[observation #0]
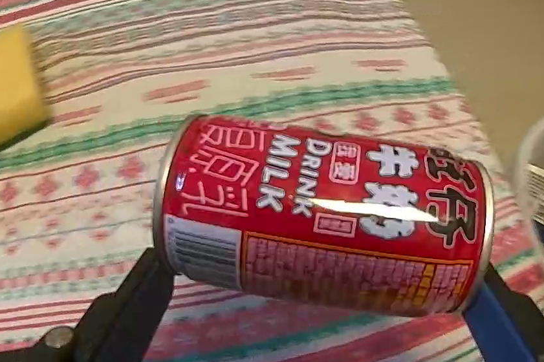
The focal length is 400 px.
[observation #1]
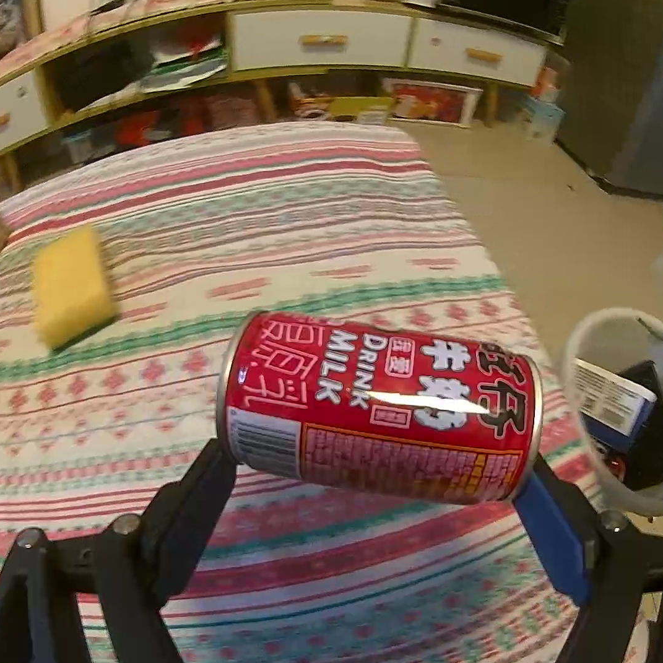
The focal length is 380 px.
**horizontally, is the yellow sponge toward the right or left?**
left

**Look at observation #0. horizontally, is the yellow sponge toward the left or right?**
left

